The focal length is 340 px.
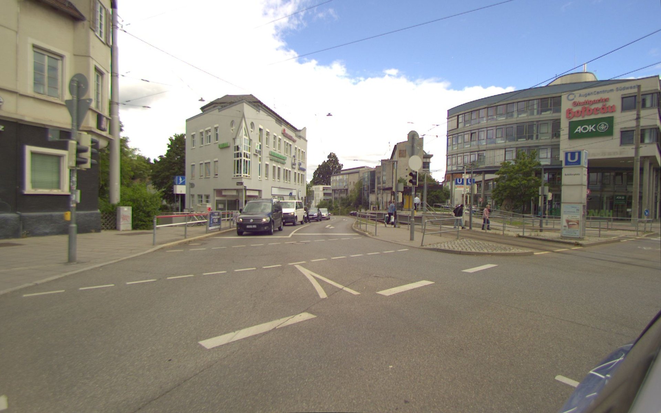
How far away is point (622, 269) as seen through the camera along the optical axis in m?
7.89

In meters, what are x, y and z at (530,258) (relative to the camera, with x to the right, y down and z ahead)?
(5.48, 1.46, 9.17)

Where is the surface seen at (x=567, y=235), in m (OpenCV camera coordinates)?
(10.49, 1.37, 14.83)

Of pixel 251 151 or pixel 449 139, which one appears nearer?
pixel 251 151

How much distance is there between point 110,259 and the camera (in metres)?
8.56

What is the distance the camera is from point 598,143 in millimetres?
37634

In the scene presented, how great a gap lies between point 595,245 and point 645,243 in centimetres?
391

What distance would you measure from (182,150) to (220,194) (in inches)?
703

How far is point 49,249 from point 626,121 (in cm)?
4851

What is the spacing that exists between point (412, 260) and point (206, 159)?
101 feet

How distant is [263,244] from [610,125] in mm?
42205

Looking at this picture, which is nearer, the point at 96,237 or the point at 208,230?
the point at 96,237

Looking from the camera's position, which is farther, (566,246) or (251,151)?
(251,151)

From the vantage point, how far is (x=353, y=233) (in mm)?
17322

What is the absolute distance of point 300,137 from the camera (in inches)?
1904

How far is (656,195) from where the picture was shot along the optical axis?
40.2 m

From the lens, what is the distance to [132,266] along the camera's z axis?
767 cm

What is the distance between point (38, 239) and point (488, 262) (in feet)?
50.0

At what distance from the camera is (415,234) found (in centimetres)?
1542

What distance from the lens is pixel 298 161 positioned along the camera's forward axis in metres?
47.4

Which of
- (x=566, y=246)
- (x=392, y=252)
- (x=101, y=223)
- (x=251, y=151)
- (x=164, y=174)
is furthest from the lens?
(x=164, y=174)

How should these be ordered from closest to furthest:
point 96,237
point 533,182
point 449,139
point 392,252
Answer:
point 392,252 → point 96,237 → point 533,182 → point 449,139

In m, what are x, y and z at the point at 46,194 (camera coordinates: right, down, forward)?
(-11.33, -0.31, 13.84)
